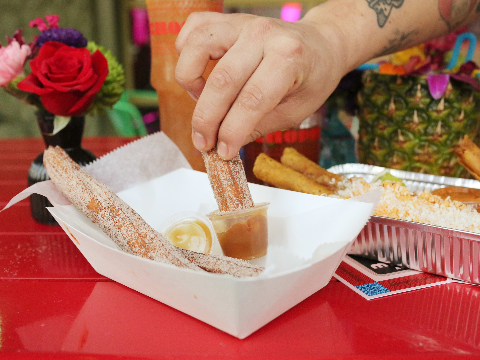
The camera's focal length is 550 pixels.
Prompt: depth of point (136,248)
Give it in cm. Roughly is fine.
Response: 31 centimetres

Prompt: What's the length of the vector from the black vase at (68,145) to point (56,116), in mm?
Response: 30 millimetres

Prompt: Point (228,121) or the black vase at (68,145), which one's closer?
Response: point (228,121)

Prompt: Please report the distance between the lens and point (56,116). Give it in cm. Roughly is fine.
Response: 42 centimetres

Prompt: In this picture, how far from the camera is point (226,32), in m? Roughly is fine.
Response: 0.34 metres

